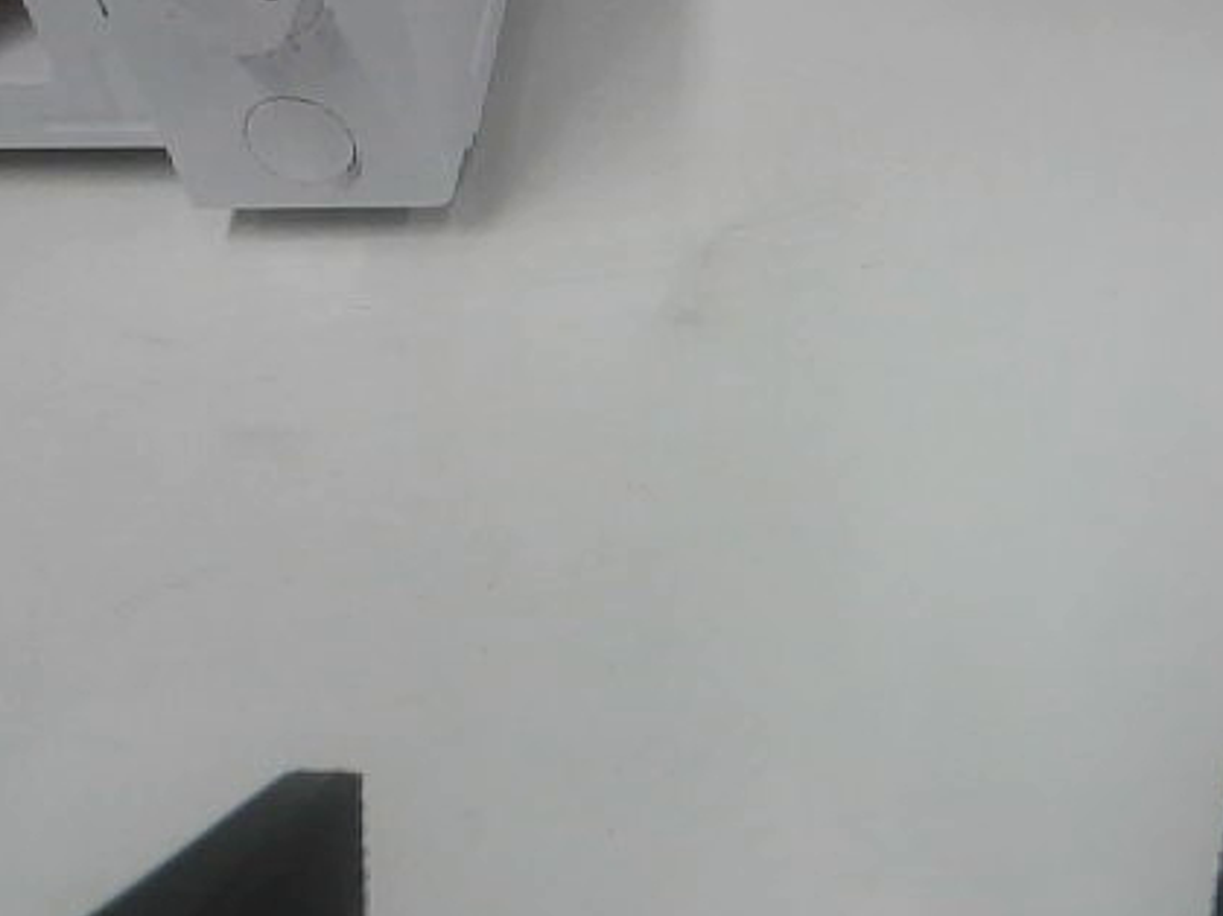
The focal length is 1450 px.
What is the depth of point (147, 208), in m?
0.545
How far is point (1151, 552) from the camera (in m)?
0.430
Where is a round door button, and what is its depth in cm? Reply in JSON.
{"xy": [302, 138], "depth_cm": 49.3}
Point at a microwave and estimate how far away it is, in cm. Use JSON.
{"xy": [275, 16], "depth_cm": 43.8}
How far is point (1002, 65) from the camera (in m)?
0.591
